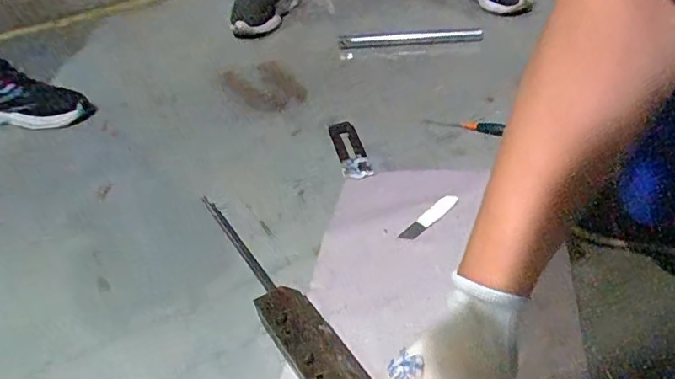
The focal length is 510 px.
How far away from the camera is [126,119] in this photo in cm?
95.0

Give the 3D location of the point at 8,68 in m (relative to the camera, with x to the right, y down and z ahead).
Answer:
(-0.552, -0.201, 0.997)

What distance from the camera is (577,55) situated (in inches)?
12.19

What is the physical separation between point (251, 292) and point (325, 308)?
0.090 m

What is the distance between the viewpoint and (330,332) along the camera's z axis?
1.650 feet

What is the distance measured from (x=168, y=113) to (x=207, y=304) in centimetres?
46.2

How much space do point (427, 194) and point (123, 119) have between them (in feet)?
1.832

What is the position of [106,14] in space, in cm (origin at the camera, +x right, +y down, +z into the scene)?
(-60.7, -46.3, 154.6)

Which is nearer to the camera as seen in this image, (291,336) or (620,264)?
(291,336)

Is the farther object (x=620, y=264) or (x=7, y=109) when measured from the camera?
(x=7, y=109)

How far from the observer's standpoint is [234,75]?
998 millimetres

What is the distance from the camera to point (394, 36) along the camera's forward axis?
1.085 m

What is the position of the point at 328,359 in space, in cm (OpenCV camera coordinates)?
(-0.7, 15.8, 47.1)

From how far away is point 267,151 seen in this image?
2.725ft

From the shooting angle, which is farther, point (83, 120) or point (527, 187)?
point (83, 120)

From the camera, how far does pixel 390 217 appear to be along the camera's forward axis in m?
0.666

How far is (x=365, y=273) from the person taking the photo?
604 millimetres

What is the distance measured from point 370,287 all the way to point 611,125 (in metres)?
0.341

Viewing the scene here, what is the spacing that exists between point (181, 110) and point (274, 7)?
49.3 cm

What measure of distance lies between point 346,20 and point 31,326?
0.952 metres

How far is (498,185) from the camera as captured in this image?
0.352m

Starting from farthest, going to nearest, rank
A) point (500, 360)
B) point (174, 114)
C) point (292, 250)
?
point (174, 114) > point (292, 250) > point (500, 360)

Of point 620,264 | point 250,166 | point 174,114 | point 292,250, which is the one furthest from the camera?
point 174,114
